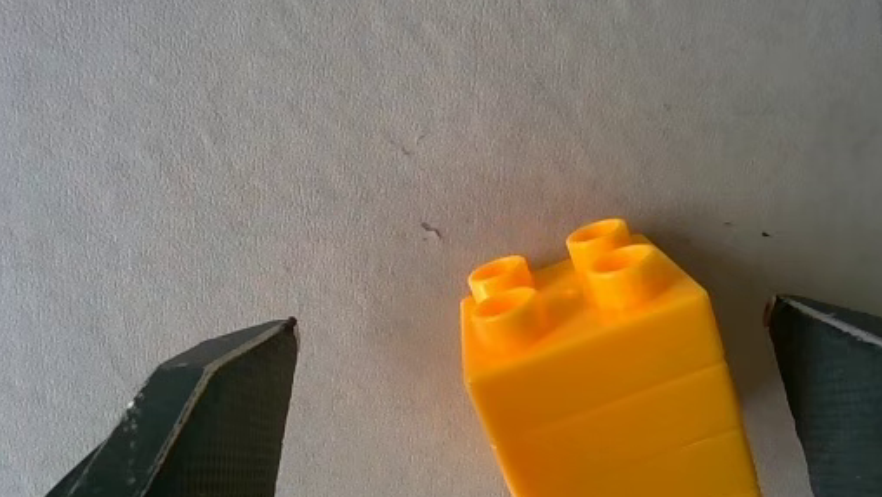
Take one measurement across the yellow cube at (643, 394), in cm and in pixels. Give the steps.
Real span ≈ 2.9 cm
Edge pixels: (492, 441), (726, 369)
Span in the image = √((726 - 492)² + (441 - 369)²) = 245 px
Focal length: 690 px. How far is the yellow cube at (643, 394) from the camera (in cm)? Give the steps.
Distance from the camera = focal length · real span / span in the image = 690 · 2.9 / 245 = 8.2 cm
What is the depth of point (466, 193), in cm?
10.4
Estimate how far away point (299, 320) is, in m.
0.111
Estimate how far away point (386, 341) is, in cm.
11.2
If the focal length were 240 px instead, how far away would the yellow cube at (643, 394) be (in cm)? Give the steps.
Distance from the camera = focal length · real span / span in the image = 240 · 2.9 / 245 = 2.8 cm
